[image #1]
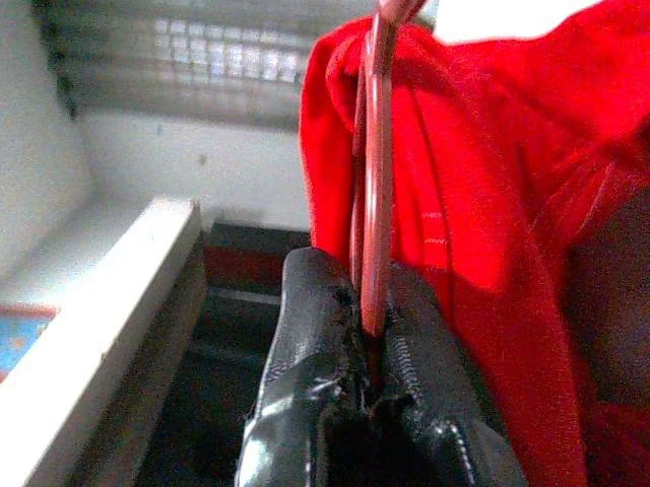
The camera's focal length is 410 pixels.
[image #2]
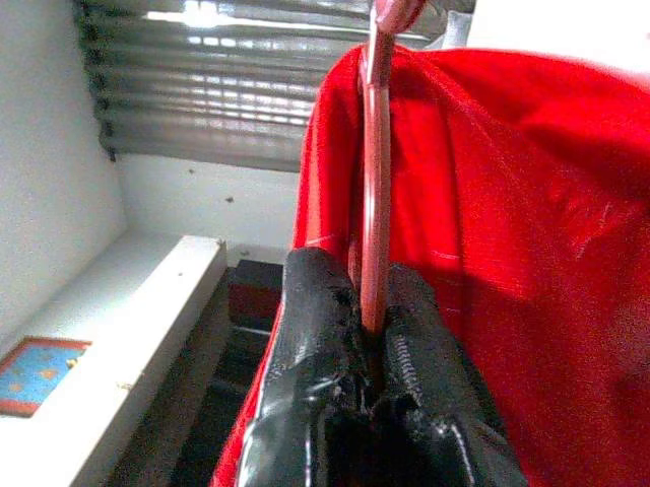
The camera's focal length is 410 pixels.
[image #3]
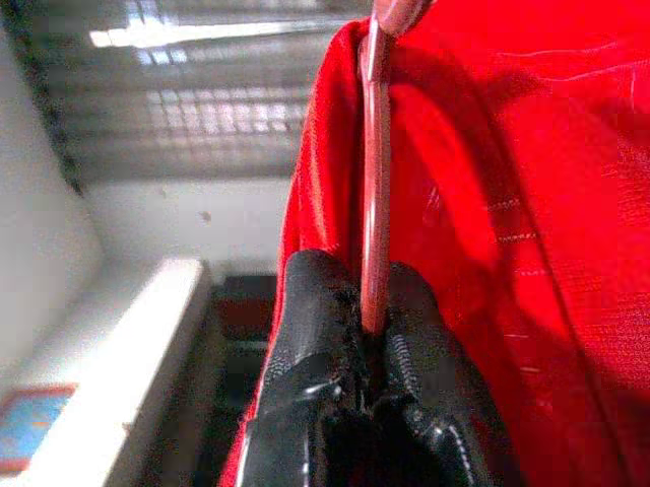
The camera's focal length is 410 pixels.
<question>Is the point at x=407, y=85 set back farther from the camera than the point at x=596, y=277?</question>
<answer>Yes.</answer>
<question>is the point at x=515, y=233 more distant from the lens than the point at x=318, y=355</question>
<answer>Yes.</answer>
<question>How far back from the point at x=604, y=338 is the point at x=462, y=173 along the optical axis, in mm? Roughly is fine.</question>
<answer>26</answer>
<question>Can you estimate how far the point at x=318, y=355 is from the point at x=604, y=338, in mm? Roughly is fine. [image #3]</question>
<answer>64</answer>
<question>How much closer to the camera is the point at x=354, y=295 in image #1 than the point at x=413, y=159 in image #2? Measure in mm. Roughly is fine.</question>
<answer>54</answer>
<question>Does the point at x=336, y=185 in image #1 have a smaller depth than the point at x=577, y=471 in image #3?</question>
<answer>No.</answer>
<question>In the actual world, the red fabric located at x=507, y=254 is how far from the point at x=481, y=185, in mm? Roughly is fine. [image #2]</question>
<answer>23</answer>
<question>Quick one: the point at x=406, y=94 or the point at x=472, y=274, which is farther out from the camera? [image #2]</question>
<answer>point at x=406, y=94</answer>
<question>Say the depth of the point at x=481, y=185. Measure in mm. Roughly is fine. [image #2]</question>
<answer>117</answer>
